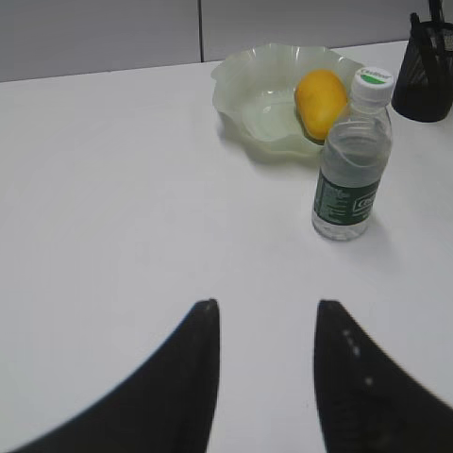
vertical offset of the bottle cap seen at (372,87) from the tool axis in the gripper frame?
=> 3.6 centimeters up
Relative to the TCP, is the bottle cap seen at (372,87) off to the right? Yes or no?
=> yes
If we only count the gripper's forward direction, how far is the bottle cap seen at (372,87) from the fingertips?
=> 26.4 centimeters
